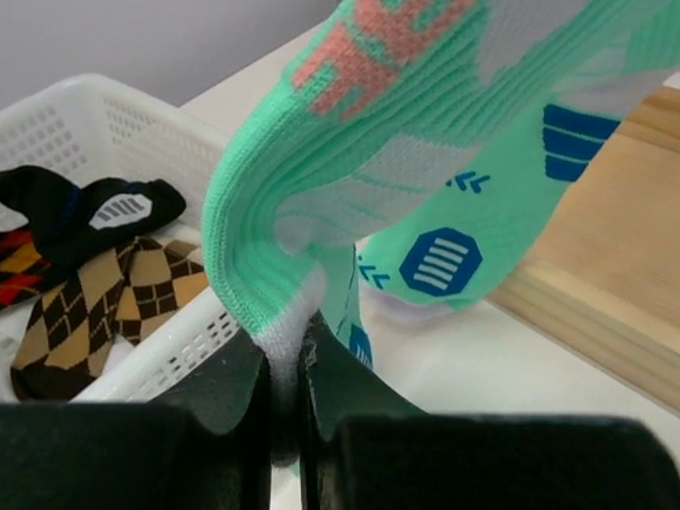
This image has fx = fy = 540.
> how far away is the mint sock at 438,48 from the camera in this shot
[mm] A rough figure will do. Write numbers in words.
Eighty-two millimetres.
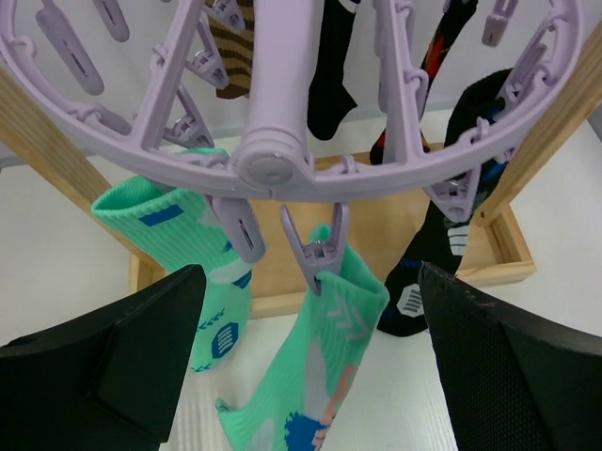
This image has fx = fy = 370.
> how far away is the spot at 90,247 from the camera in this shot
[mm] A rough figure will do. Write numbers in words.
Six hundred three millimetres.
